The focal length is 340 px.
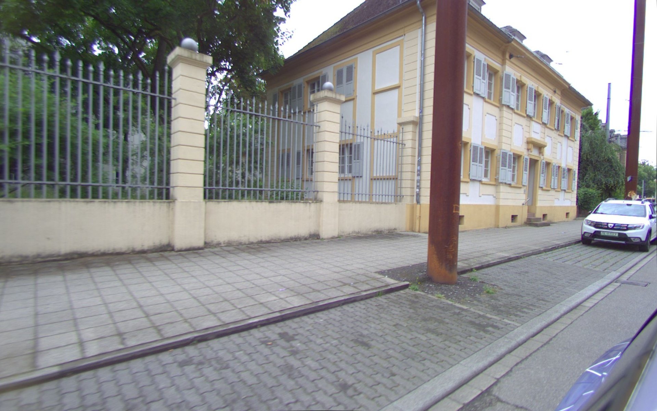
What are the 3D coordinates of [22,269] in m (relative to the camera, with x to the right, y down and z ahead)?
(-4.45, 0.96, 5.01)

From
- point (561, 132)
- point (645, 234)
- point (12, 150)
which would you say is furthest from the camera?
point (561, 132)

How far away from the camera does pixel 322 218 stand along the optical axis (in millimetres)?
9101

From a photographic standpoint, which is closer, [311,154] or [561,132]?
[311,154]

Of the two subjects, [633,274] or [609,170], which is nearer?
[633,274]

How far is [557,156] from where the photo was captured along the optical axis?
61.6 ft

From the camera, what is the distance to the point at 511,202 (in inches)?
595

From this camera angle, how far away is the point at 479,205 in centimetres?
1334

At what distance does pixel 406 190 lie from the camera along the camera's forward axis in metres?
11.6

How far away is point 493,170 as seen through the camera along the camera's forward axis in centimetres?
1439

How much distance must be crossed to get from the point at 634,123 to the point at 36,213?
82.0 feet

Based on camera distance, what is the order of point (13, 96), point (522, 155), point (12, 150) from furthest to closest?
point (522, 155) > point (13, 96) > point (12, 150)

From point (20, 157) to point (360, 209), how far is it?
764cm

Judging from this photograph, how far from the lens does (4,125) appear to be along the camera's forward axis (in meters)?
5.20

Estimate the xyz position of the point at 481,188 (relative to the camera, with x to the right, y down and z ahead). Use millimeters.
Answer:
(6271, -501, 13516)

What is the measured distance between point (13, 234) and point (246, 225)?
3.93m

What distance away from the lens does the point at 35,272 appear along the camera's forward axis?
4.83 metres

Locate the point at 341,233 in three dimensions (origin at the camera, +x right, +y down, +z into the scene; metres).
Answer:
(0.50, 0.88, 9.73)

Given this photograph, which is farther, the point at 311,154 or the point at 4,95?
the point at 311,154

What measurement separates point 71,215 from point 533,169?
19.1m

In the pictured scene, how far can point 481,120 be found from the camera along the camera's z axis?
43.7 ft

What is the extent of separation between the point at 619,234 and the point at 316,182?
9750mm

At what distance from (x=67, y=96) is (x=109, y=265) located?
2.81 meters
